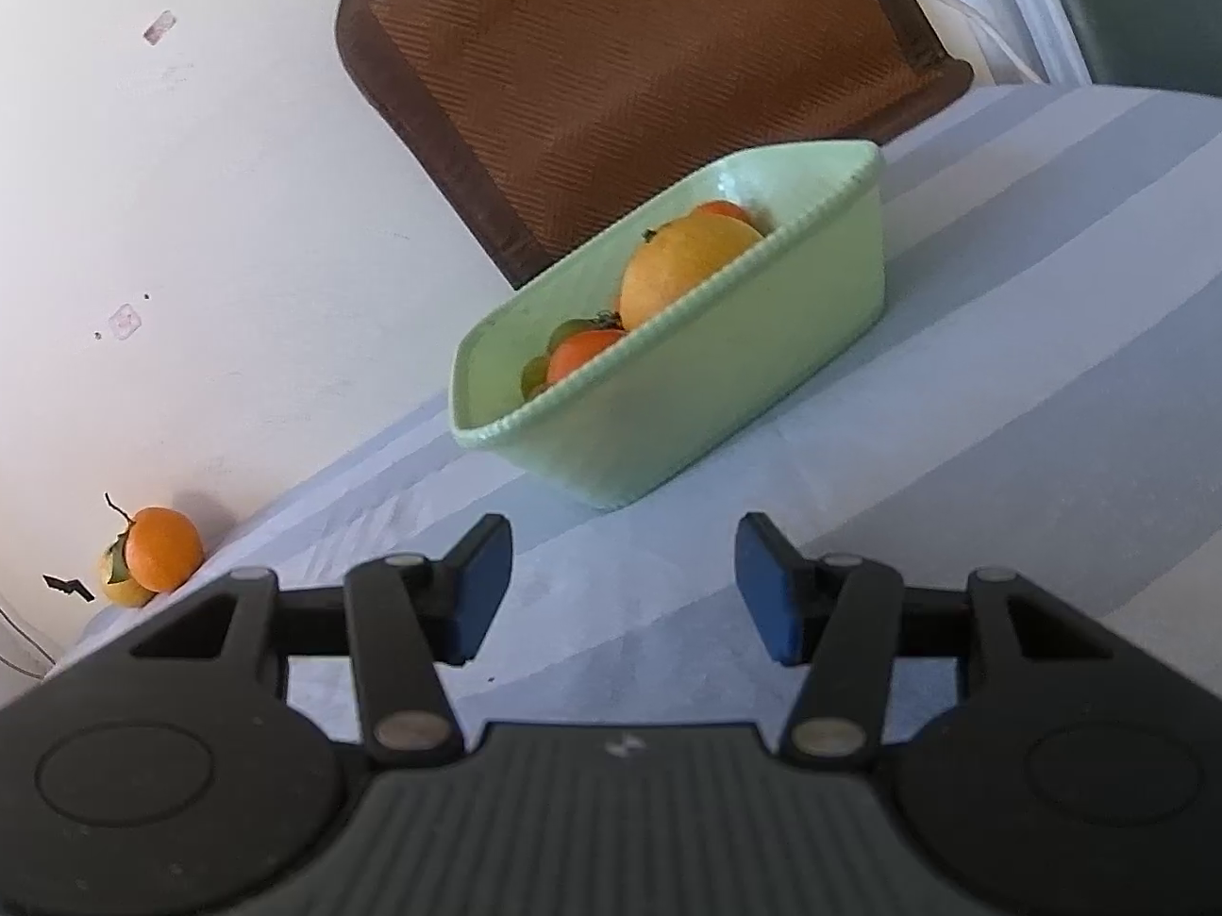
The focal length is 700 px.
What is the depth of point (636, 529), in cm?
21.5
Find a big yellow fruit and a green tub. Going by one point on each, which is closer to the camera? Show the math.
Big yellow fruit: at (691, 249), depth ≈ 23.5 cm
Green tub: at (743, 339), depth ≈ 20.7 cm
Comparison: 20.7 < 23.5
Closer to the camera: green tub
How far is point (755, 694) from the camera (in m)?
0.136
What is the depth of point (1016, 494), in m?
0.137
